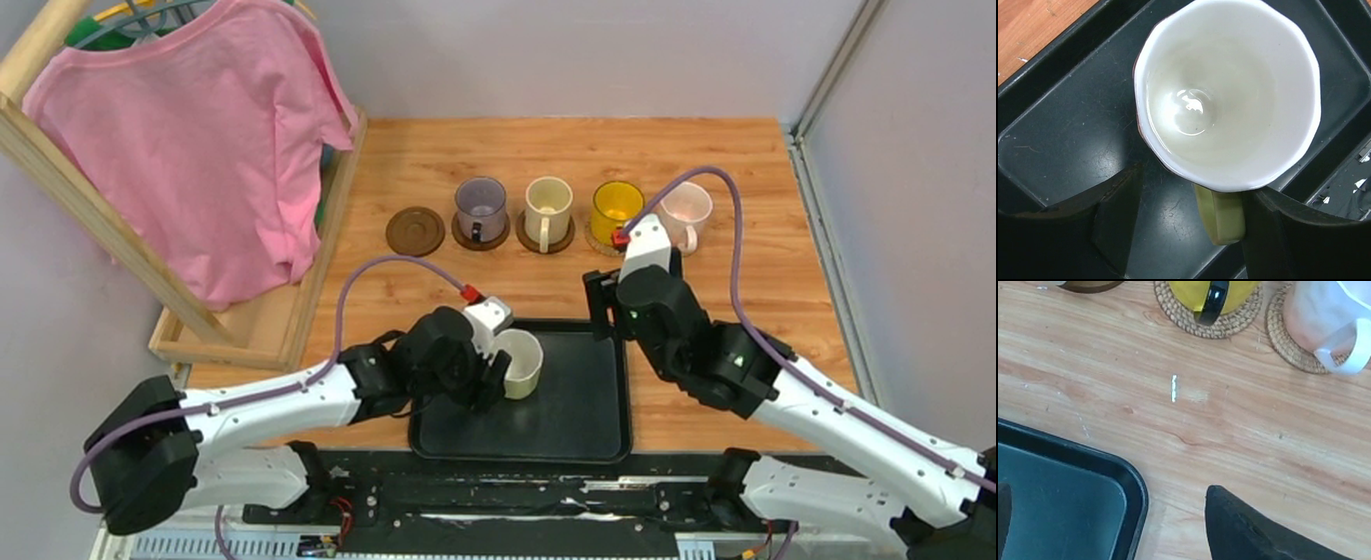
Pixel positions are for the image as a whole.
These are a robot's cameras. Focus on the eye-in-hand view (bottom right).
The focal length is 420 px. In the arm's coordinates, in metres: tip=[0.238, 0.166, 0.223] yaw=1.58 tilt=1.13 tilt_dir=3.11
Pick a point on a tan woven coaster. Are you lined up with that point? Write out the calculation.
Tan woven coaster: pixel (1172, 299)
Going straight down, the gripper lands at: (1092, 528)
Offset right in the picture: about 0.072 m
Offset up in the picture: about 0.213 m
Picture right, in the arm's axes = (cos(yaw), sin(yaw)) = (cos(1.58), sin(1.58)) = (-0.009, 1.000)
Picture up, in the arm's axes = (-sin(yaw), cos(yaw)) = (-1.000, -0.009)
Move = offset right * picture right + offset up * picture up = 0.072 * (-0.009, 1.000) + 0.213 * (-1.000, -0.009) = (-0.214, 0.070) m
New position = tip + move = (0.238, 0.166) + (-0.214, 0.070) = (0.024, 0.236) m
Distance to move = sqrt((-0.214)^2 + 0.070^2) = 0.225 m
Lined up (within 0.02 m)? 0.225 >= 0.02, so no
